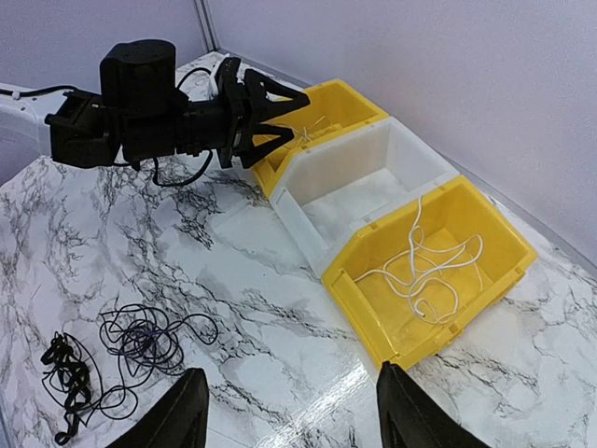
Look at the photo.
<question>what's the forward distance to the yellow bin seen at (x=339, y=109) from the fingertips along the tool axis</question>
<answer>43.1 cm</answer>
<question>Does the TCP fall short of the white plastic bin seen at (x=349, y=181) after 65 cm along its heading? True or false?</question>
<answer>false</answer>
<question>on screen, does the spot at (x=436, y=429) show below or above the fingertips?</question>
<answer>below</answer>
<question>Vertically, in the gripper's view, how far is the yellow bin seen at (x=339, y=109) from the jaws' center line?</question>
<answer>up 3.6 cm</answer>
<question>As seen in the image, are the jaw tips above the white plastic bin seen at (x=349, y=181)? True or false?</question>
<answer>false</answer>
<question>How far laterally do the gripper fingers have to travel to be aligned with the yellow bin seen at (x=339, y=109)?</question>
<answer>right 7.5 cm</answer>
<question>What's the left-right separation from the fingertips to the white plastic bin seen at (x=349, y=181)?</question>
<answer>right 7.7 cm</answer>
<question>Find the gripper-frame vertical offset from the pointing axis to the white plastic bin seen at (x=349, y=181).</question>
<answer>down 4.6 cm</answer>
